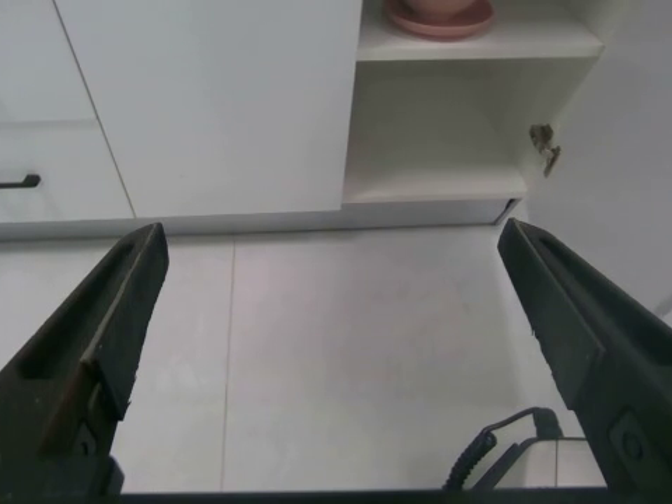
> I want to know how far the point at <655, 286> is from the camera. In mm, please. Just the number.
686
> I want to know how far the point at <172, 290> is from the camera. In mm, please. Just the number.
868
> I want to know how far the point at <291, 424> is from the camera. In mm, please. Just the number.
732
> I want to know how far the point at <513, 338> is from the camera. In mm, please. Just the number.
878
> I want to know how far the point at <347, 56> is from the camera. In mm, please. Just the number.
666
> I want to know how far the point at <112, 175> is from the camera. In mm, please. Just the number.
766
